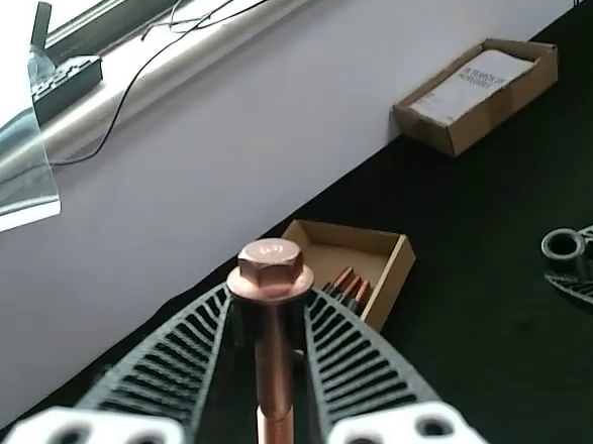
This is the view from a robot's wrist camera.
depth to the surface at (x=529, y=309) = 424 millimeters
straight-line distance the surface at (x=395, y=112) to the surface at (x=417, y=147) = 71 millimeters
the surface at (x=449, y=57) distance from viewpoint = 718 millimeters
